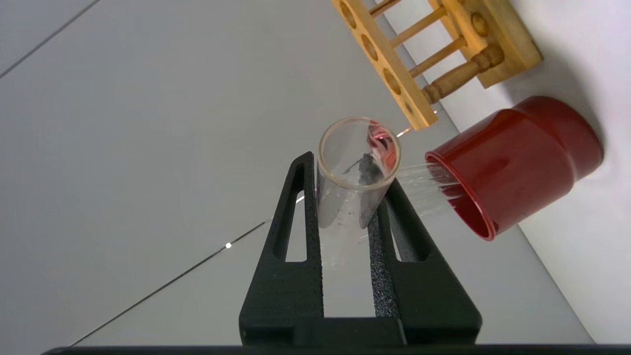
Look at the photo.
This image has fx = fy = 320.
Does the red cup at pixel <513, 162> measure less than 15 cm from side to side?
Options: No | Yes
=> Yes
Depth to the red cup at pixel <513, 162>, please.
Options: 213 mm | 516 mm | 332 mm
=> 213 mm
